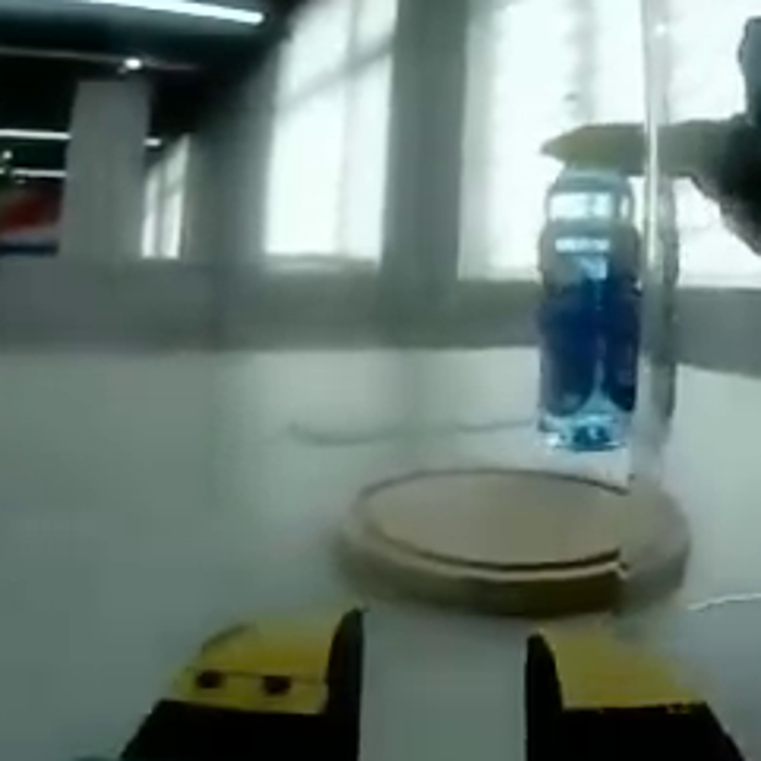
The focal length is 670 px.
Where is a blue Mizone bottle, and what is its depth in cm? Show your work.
Position in the image: (592, 266)
Endpoints: (590, 172), (590, 449)
Size in pixels = 449 - 172 = 277 px
Physical size ≈ 17.7 cm
Distance from the camera = focal length × physical size / size in pixels = 670 × 17.7 / 277 = 42.8 cm
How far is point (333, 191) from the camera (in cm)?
370.4
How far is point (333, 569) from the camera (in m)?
0.281
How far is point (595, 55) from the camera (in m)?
1.992
